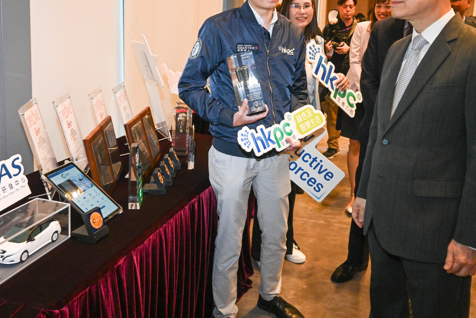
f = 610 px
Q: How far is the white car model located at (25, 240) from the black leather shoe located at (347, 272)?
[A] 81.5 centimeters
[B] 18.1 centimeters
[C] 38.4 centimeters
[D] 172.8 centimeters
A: [D]
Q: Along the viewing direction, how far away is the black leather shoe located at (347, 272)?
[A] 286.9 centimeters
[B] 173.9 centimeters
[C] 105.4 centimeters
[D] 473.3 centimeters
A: [A]
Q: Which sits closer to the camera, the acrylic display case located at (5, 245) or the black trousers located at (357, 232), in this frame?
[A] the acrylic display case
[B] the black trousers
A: [A]
